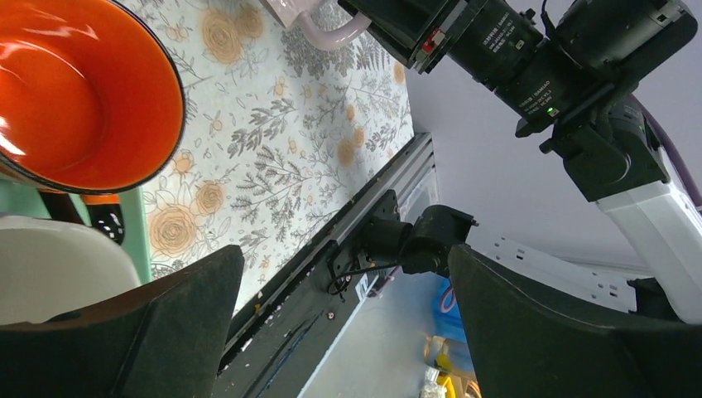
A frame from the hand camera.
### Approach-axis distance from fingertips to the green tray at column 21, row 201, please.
The fingertips would draw level with the green tray at column 21, row 201 after a forward move of 4.9 cm.

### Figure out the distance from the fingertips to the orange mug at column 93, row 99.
Right now, the orange mug at column 93, row 99 is 19.6 cm from the gripper tips.

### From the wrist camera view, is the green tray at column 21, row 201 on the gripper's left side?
yes

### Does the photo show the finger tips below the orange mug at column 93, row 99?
Yes.

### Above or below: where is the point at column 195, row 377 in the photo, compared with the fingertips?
The point at column 195, row 377 appears below the fingertips in the photo.

